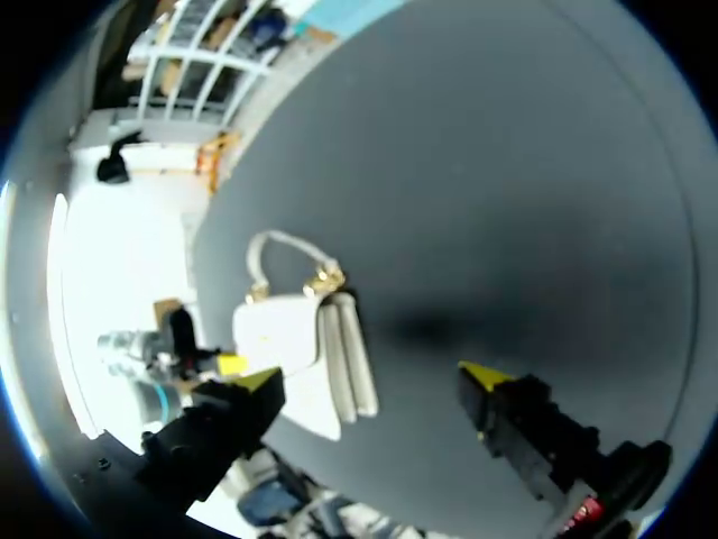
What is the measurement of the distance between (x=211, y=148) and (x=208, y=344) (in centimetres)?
293.1

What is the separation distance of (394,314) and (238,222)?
0.368 metres

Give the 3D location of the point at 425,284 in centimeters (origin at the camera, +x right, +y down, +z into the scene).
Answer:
(4.2, 0.4, 17.5)

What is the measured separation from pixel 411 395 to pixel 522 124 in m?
0.233

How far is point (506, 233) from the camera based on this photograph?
5.28 inches

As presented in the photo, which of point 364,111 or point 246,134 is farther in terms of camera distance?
point 246,134

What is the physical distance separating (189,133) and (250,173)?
330.9 centimetres

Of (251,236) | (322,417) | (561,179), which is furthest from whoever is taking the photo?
(251,236)

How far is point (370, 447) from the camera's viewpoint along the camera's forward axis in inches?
9.09

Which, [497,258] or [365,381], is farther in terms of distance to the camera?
[365,381]

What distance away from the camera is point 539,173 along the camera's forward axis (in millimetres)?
113

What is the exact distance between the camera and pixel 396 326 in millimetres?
196

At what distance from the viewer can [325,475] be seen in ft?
1.022

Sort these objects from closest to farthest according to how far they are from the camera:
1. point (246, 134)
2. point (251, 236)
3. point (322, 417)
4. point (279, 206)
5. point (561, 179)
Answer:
point (561, 179) < point (322, 417) < point (279, 206) < point (251, 236) < point (246, 134)

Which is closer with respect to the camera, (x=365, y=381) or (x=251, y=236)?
(x=365, y=381)

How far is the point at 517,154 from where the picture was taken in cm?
12.0

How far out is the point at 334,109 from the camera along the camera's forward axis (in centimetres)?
21.7

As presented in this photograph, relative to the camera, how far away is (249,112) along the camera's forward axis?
2004mm

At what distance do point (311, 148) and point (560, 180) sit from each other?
9.93 inches

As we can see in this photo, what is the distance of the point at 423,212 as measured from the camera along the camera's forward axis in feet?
0.560

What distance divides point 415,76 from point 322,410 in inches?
12.36

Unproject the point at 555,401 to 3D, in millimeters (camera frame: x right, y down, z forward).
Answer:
(130, 86, 113)

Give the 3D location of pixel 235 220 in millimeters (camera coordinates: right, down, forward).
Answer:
(-269, -116, 413)
